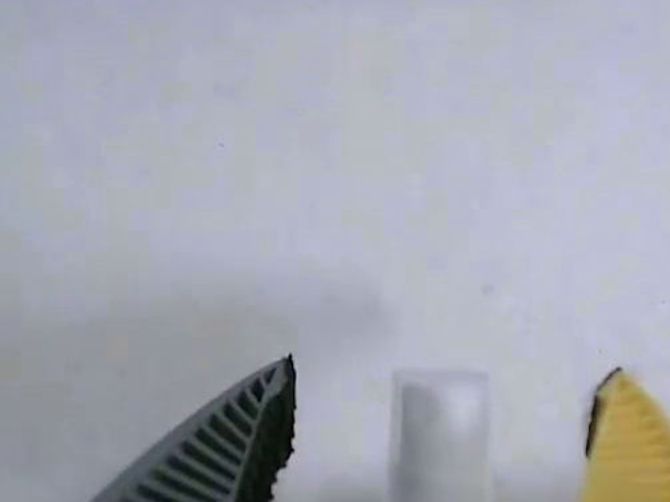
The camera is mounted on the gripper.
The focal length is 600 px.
Query: Measure how far point (x=562, y=290) and point (x=369, y=111) are from each other. [centimeters] Roughly is fine. Reply in plain English.
Result: The Euclidean distance from point (x=562, y=290) to point (x=369, y=111) measures 9 centimetres.
Query: Find the depth of point (x=500, y=75). [centimeters] Roughly is fine. Reply in plain English.
Result: The camera sees point (x=500, y=75) at a depth of 21 centimetres.
Query: Compute the norm of the vector from point (x=569, y=269) to point (x=63, y=179). [centimeters] Roughly is fine. Reply in plain English.
Result: Straight-line distance, point (x=569, y=269) to point (x=63, y=179): 16 centimetres.
Query: Any idea how far point (x=553, y=205) is from point (x=500, y=75), in centimeters? Roughly is fine. Reply in plain English.
Result: The vector from point (x=553, y=205) to point (x=500, y=75) has a length of 5 centimetres.
Query: Give the depth of point (x=505, y=97) relative to the camera. [centimeters] Roughly is fine. Reply in plain English.
Result: The distance from the camera to point (x=505, y=97) is 21 centimetres.
Query: the depth at point (x=553, y=205), in centimeters? Roughly is fine. Reply in plain English.
Result: From where the picture was taken, point (x=553, y=205) is about 20 centimetres away.
Query: Depth estimate for point (x=369, y=111), please. [centimeters] Roughly is fine. Reply in plain English.
Result: Looking through the camera, point (x=369, y=111) is about 20 centimetres away.
Query: what is distance of point (x=569, y=269) to the camera
[centimeters] Roughly is fine. Reply in plain English.
Result: Point (x=569, y=269) sits 20 centimetres from the camera.
